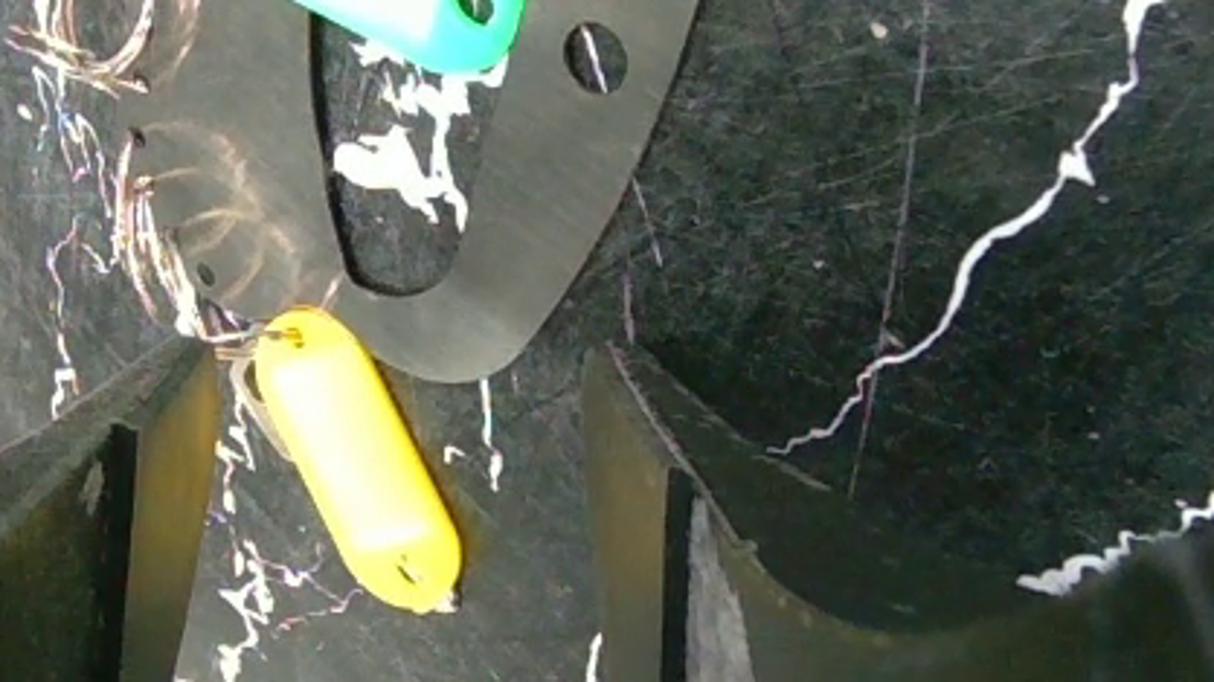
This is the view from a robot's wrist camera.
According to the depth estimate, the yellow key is 7 in from the camera.
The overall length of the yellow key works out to 2 in.
